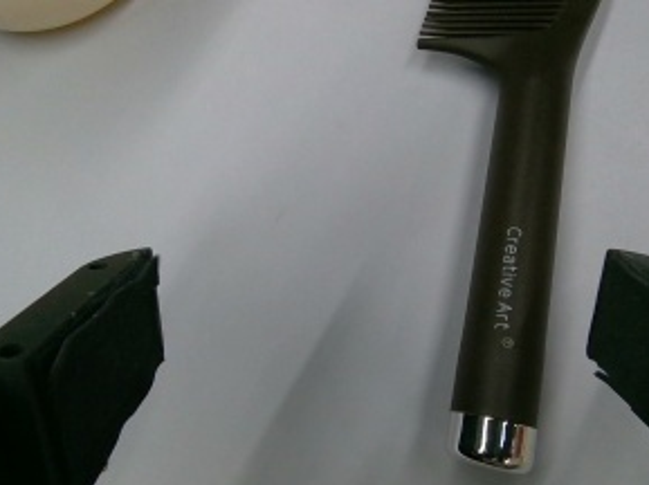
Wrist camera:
### What's the grasp width for the handle?
1.8cm.

### What distance separates the handle from the camera?
A: 18.6cm
B: 55.1cm
C: 32.0cm
D: 10.8cm
D

